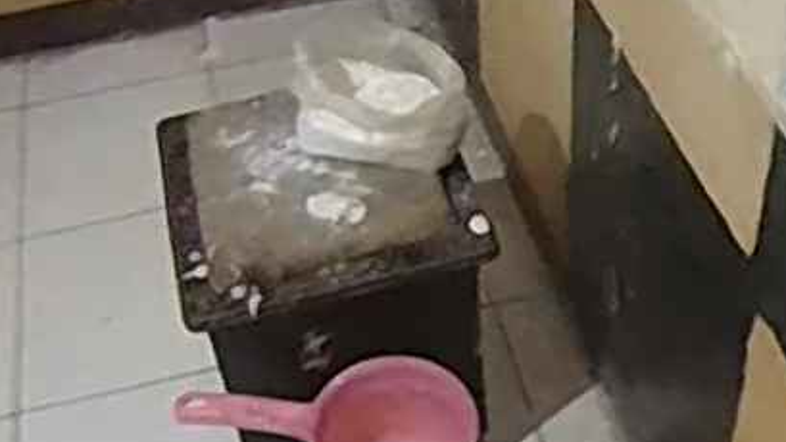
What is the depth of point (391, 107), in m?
1.172
